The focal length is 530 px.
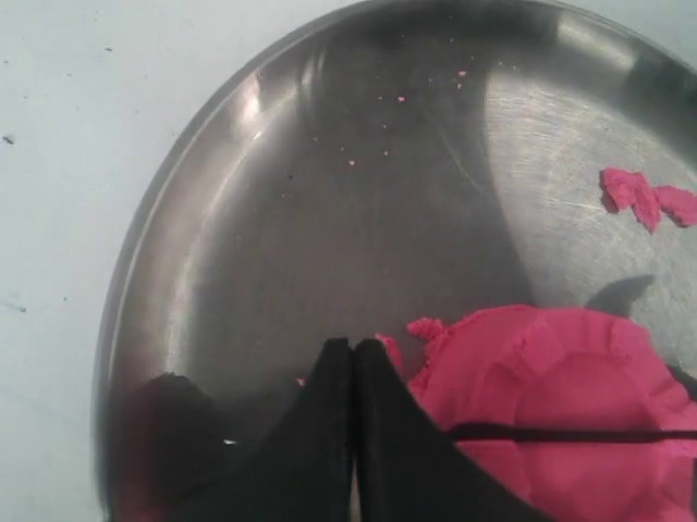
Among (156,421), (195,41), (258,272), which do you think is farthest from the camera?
(195,41)

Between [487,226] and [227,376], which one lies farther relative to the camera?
[487,226]

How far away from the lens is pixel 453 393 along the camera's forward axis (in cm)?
13.4

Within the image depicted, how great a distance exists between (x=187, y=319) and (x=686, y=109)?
0.201 meters

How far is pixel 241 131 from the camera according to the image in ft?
0.521

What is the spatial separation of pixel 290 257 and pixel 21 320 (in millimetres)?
68

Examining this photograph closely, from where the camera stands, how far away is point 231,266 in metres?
0.145

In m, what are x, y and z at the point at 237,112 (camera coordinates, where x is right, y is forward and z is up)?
(-0.032, 0.160, 0.037)

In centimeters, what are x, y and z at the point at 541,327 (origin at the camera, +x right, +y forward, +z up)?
(4.7, 13.1, -2.2)

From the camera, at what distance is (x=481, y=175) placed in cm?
18.2

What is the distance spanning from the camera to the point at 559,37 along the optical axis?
20.4 centimetres

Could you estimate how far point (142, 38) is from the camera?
16.7 cm

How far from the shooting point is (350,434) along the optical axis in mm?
86

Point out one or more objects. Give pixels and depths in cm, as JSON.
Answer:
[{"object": "dough", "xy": [555, 381], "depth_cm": 13.0}, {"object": "blade", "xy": [566, 436], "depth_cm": 12.7}]

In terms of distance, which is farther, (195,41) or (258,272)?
(195,41)

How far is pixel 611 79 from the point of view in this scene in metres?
0.207

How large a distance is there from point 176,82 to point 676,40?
21.2 cm
